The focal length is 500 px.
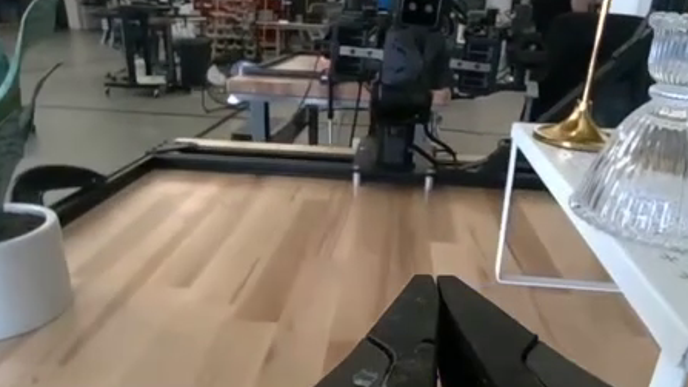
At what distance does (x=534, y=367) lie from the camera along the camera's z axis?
0.206ft

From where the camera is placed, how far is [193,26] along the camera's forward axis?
13.505ft

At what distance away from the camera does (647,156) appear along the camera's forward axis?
0.207 m

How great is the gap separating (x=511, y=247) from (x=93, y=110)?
4.346 m

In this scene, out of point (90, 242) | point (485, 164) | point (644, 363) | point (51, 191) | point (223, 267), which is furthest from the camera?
point (485, 164)

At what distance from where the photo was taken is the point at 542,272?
48.6 centimetres

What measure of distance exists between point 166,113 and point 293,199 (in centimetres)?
372.5

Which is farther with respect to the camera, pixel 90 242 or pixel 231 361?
pixel 90 242

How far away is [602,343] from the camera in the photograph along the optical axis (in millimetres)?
376

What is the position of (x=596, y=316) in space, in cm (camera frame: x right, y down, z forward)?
(22.1, 10.8, 41.1)

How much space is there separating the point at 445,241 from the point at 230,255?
0.236 meters

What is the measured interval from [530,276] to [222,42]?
4.007m

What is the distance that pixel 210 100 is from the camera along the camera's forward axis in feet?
14.248

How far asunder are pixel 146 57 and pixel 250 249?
413.3 cm

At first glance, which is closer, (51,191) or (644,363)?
(644,363)

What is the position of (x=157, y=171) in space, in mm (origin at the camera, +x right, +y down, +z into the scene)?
(-277, -31, 781)

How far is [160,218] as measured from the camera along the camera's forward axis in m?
0.614

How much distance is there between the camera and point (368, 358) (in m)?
0.068

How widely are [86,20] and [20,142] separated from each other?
4327 mm

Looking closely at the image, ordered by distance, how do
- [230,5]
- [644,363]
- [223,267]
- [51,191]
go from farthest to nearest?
1. [230,5]
2. [51,191]
3. [223,267]
4. [644,363]

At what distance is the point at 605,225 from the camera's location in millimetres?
213

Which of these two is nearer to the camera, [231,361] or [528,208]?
[231,361]

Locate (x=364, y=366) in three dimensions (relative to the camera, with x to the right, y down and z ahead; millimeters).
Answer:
(3, 23, 66)
